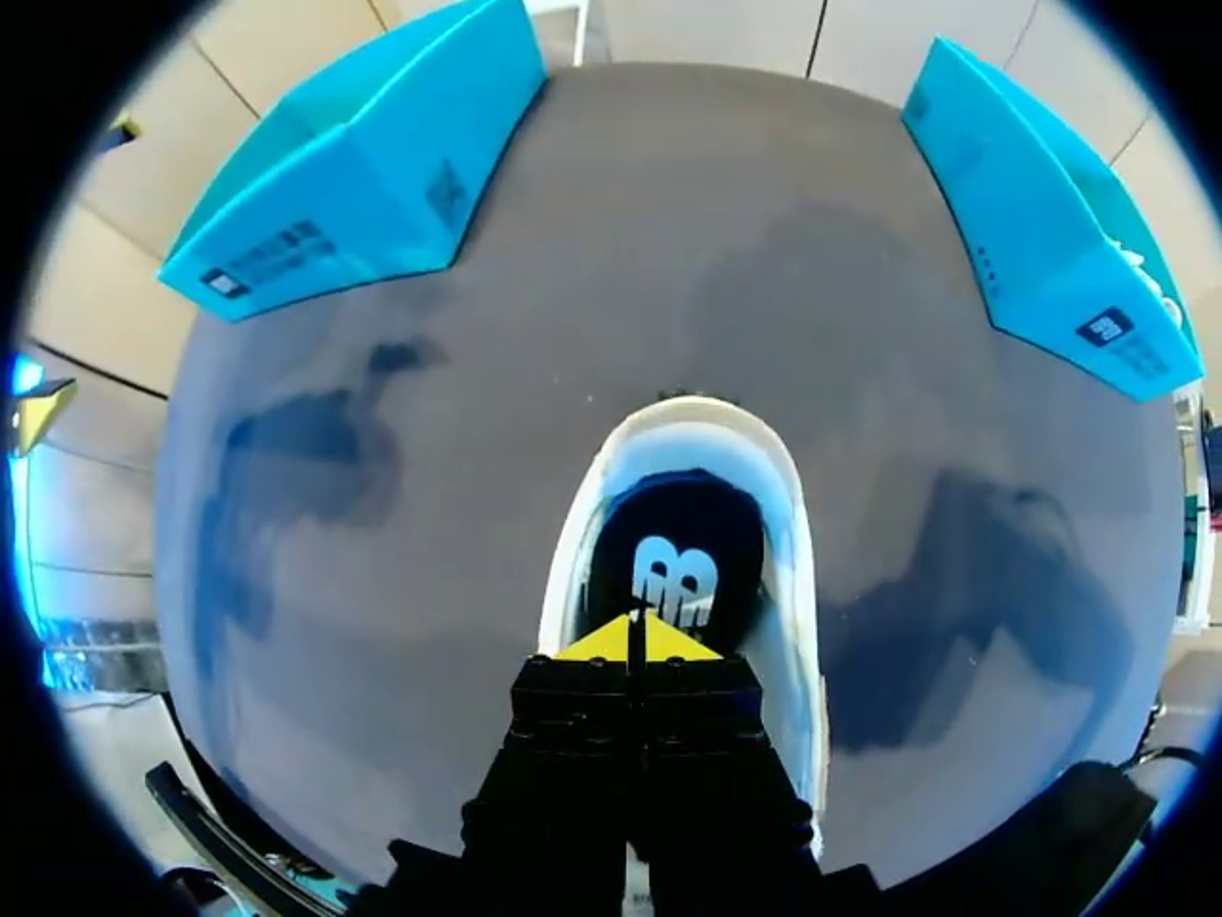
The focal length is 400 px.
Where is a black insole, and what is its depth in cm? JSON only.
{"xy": [694, 511], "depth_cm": 11.6}
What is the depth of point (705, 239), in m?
0.228
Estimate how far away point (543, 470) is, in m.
0.212
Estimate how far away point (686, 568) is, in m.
0.121
